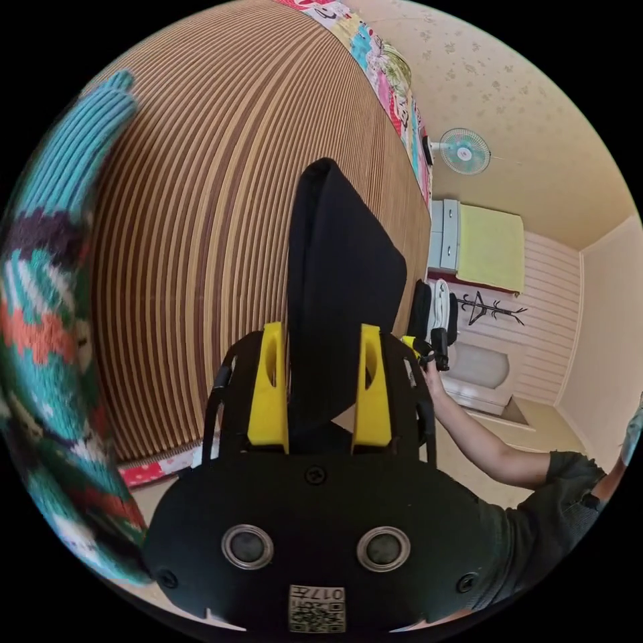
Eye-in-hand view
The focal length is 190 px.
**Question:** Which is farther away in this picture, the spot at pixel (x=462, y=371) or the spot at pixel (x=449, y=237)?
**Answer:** the spot at pixel (x=462, y=371)

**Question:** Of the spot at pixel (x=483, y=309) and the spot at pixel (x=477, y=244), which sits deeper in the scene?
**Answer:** the spot at pixel (x=483, y=309)

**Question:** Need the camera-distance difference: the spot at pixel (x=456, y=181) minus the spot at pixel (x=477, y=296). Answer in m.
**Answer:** about -0.7 m

